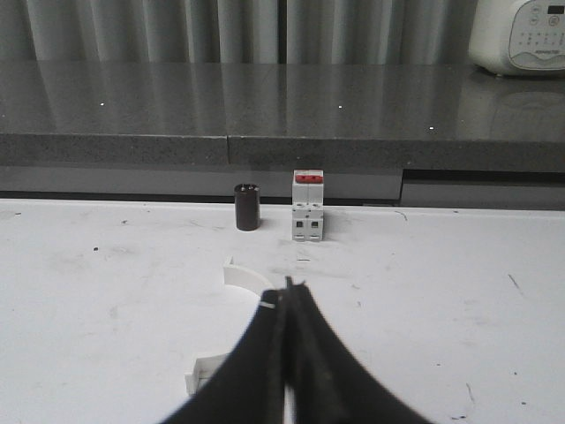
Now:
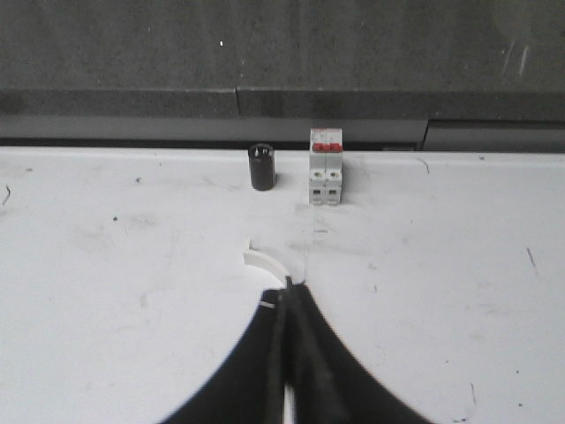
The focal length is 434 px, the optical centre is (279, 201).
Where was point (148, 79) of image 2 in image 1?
[147, 131]
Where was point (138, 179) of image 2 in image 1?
[124, 221]
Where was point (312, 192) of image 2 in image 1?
[295, 224]
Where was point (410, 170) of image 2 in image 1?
[389, 218]
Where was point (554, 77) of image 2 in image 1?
[510, 135]
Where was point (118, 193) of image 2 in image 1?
[103, 230]
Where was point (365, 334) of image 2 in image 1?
[350, 341]
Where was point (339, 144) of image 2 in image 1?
[320, 176]
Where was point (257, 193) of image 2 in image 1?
[241, 232]
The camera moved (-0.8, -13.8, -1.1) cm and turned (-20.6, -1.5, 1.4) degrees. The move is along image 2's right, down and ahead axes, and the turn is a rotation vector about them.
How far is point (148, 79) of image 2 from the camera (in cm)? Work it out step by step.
In image 1: (147, 131)
Lens distortion: small
Corrected for the turn = (147, 131) rotated by (20.6, 1.5, -1.4) degrees = (139, -42)
Disparity in y = -42 - 79 = -121 px
Pixels from centre = -42 - 201 = -243 px
Depth = (focal length × move down - pixels from centre × move ahead) / disparity = (434 × (-13.8) - (-243) × (-1.1)) / (-121) = (-5989.2 - 267.3) / (-121) = -6256.5 / (-121) = 51.7 cm
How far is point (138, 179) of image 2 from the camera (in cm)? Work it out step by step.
In image 1: (124, 221)
Lens distortion: small
Corrected for the turn = (124, 221) rotated by (20.6, 1.5, -1.4) degrees = (128, 65)
Disparity in y = 65 - 179 = -114 px
Pixels from centre = 65 - 201 = -136 px
Depth = (focal length × move down - pixels from centre × move ahead) / disparity = (434 × (-13.8) - (-136) × (-1.1)) / (-114) = (-5989.2 - 149.6) / (-114) = -6138.8 / (-114) = 53.8 cm
